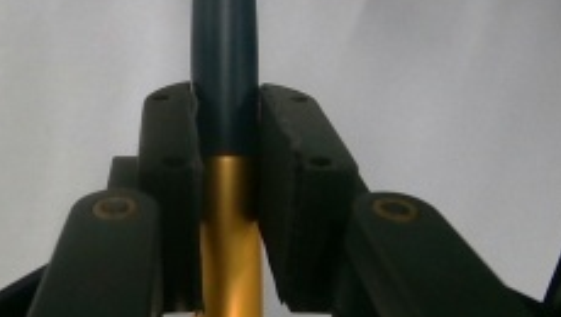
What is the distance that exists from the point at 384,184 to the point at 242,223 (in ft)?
0.306

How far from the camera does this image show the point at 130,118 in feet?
0.524

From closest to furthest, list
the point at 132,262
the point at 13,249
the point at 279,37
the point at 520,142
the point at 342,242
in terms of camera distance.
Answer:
the point at 132,262
the point at 342,242
the point at 13,249
the point at 279,37
the point at 520,142

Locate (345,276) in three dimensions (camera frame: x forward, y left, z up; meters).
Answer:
(0.086, -0.010, -0.019)

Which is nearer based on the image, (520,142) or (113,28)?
(113,28)

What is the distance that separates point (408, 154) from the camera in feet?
0.625

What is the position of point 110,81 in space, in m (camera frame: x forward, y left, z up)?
(0.158, 0.052, 0.024)

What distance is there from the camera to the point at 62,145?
0.501ft

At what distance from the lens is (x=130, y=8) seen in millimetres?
161

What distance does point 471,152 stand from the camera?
0.651 ft

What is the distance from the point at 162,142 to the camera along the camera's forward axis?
0.090 meters

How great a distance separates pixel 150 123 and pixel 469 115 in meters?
0.136

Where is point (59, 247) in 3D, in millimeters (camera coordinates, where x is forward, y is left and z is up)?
(66, 29, -12)

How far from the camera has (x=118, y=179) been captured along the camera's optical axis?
90 millimetres

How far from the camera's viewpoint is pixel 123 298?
58mm

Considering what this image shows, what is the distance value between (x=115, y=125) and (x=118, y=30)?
0.098 feet

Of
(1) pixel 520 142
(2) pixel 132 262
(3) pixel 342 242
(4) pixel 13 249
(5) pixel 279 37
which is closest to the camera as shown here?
(2) pixel 132 262

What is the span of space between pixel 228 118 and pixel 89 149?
0.228 feet

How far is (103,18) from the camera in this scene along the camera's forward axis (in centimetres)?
15.9

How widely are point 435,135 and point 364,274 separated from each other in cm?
12.7

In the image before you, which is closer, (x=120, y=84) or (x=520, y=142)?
(x=120, y=84)

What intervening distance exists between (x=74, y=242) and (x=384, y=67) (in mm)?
143

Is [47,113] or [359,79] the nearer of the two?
[47,113]
